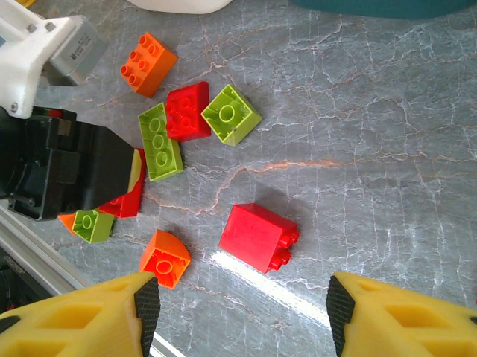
The red lego is roughly 4.9 centimetres across.
